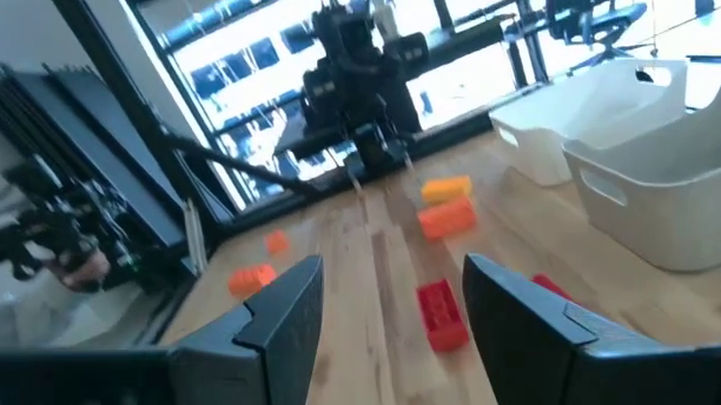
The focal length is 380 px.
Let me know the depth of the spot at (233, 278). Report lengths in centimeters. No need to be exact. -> The depth is 55cm.
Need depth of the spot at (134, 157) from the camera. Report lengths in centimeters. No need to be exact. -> Maybe 257cm.
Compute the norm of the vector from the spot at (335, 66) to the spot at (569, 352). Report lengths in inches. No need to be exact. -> They're about 22in apart.
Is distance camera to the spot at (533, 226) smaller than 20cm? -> Nope
